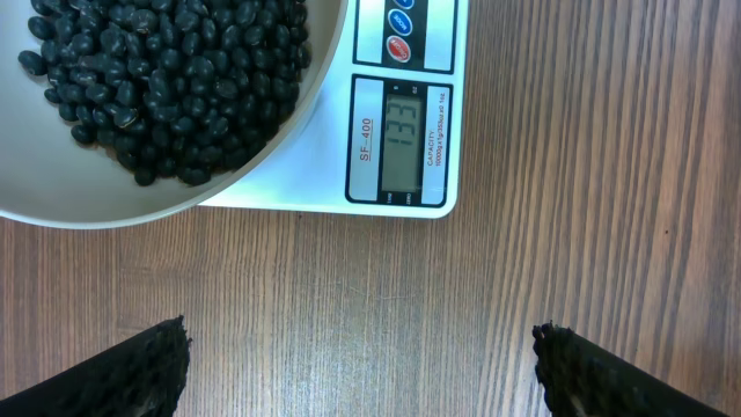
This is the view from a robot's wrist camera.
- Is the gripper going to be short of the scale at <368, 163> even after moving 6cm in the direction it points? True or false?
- true
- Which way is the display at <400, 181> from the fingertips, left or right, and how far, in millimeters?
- 16mm to the right
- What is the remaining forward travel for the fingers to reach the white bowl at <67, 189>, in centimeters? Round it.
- approximately 6cm
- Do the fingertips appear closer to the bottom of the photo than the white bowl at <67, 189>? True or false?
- true
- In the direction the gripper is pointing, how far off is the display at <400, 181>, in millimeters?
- approximately 117mm
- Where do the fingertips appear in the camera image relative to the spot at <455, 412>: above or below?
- above
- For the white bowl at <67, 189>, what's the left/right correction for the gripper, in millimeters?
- 118mm to the left
